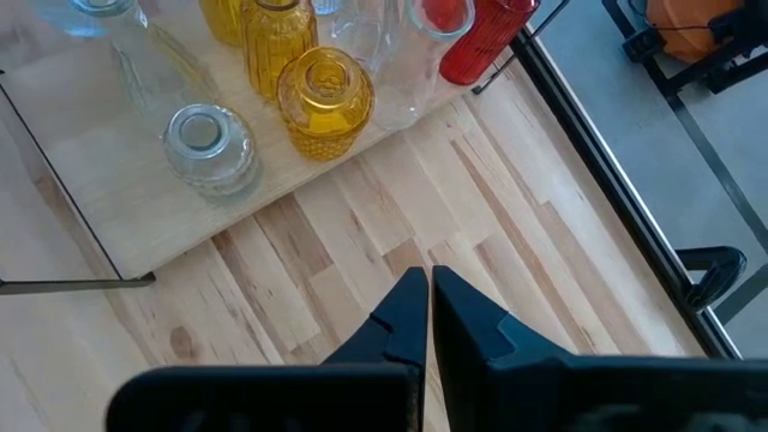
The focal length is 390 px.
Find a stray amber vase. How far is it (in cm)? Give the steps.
Pixel: (324, 85)
Edge pixels: (284, 117), (373, 87)
Size in pixels = √((373 - 284)² + (117 - 87)²) = 94 px
Actual size ≈ 6.9 cm
Distance from the camera = focal length × actual size / size in pixels = 390 × 6.9 / 94 = 28.6 cm
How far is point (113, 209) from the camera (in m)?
0.315
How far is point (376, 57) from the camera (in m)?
0.339
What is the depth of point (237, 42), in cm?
35.1
